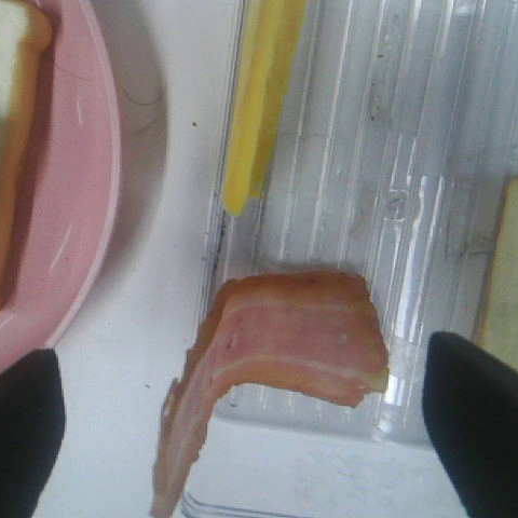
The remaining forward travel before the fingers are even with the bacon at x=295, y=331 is 7 centimetres.
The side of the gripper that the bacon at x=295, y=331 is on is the right.
